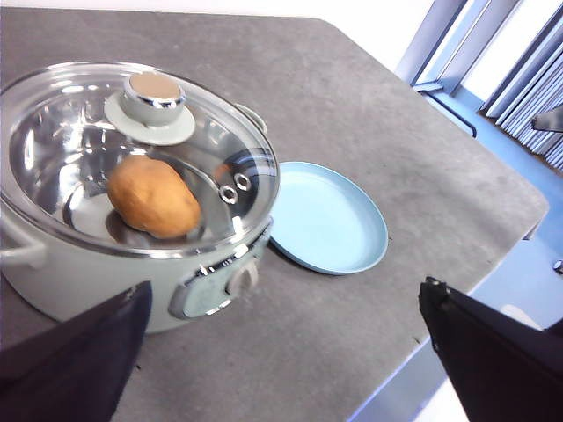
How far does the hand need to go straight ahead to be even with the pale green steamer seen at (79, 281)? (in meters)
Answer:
0.139 meters
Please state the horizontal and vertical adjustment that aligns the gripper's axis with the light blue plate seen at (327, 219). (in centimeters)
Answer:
5.7 centimeters right; 13.9 centimeters down
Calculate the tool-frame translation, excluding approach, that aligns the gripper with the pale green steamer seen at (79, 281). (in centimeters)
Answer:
15.0 centimeters left; 7.7 centimeters down
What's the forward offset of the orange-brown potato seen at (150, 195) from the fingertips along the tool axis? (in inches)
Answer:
8.9 inches
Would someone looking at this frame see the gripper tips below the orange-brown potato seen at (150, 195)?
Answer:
yes
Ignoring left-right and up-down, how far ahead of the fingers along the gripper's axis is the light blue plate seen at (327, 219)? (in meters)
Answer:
0.416 meters
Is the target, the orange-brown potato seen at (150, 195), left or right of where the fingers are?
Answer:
left
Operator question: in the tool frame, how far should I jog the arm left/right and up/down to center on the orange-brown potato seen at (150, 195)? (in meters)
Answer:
0.123 meters left; 0.040 meters down
